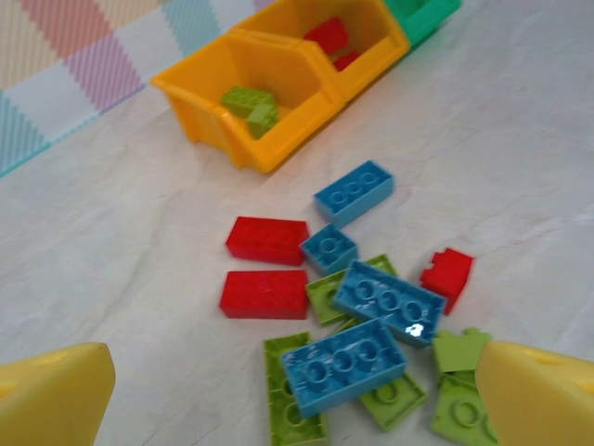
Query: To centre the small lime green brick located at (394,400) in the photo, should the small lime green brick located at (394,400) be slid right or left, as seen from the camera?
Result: left
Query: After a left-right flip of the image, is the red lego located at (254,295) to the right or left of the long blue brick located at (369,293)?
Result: right
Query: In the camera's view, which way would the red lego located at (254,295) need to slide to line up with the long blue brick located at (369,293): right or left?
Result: right
